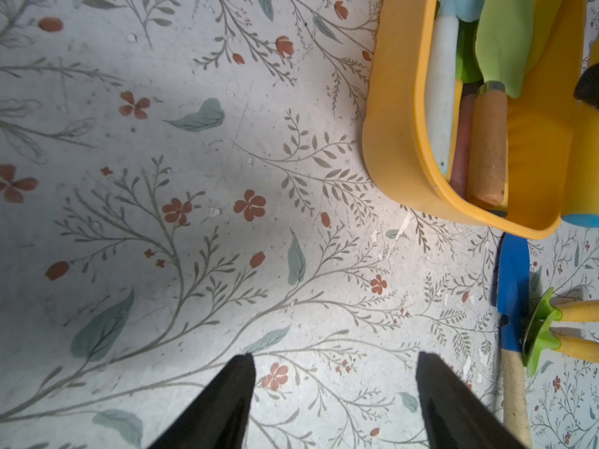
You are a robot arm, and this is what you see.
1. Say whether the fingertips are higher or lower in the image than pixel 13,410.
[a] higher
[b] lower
a
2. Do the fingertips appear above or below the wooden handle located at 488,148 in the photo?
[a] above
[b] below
b
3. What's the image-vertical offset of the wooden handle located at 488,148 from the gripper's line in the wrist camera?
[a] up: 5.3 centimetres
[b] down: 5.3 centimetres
a
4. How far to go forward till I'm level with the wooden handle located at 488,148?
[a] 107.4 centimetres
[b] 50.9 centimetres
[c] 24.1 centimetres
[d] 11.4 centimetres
d
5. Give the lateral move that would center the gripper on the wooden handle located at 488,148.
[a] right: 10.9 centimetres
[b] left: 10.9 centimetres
a
